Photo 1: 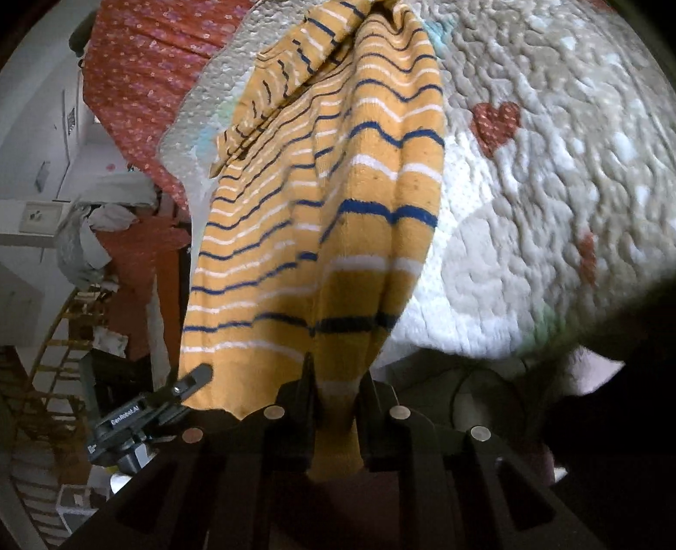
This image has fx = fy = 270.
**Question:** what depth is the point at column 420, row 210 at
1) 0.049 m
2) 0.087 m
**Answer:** 2)

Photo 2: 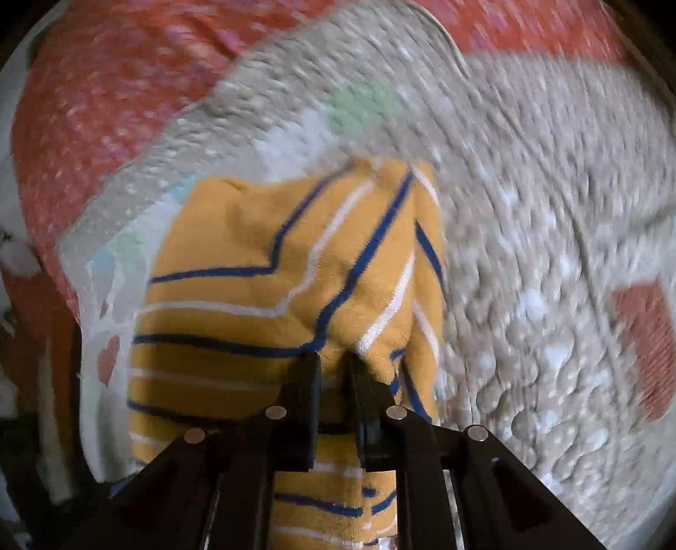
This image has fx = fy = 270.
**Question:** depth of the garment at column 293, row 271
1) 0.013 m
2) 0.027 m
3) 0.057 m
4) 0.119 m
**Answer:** 4)

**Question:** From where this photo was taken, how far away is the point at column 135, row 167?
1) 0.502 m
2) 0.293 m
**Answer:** 2)

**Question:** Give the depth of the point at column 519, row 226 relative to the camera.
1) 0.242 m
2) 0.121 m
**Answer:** 2)

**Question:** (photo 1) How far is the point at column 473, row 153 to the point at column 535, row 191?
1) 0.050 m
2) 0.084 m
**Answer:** 1)

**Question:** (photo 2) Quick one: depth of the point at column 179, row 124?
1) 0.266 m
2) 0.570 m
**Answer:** 1)

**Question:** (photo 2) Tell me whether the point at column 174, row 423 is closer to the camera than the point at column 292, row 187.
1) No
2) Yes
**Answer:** 2)

